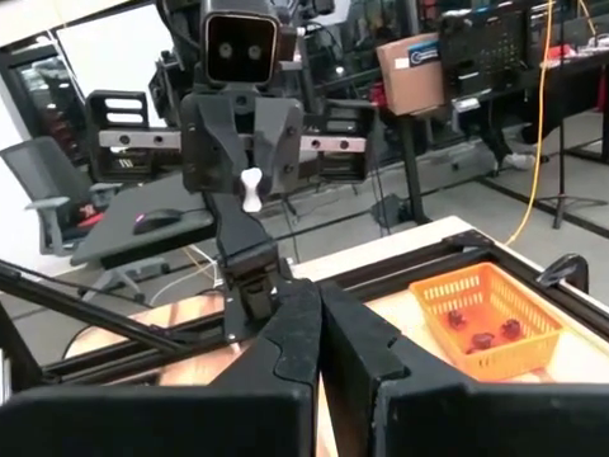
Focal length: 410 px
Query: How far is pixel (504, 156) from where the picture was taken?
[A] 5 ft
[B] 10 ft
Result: B
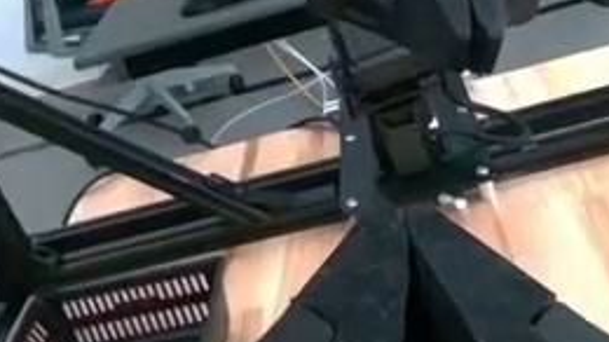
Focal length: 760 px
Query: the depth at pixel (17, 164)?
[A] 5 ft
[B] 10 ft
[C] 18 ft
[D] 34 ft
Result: B
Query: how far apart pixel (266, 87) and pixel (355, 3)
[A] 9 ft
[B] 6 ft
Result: A
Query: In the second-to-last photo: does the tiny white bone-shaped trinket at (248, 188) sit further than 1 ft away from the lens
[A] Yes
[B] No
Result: B
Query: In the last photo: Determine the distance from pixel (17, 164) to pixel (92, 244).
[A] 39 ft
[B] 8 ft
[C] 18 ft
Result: B
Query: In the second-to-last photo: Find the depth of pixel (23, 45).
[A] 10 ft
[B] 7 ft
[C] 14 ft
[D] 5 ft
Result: A
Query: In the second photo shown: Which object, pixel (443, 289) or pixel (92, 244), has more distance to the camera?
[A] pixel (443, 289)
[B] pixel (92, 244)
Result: B
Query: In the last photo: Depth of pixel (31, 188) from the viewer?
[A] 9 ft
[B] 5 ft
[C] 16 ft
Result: A
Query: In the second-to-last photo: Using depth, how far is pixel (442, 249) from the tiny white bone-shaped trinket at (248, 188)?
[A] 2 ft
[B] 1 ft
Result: A
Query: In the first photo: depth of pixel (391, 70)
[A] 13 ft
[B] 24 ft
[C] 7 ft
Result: C
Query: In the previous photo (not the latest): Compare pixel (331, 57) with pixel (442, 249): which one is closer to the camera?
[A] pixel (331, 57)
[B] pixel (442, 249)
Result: B
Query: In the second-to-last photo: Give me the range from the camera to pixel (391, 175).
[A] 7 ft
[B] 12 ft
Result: B
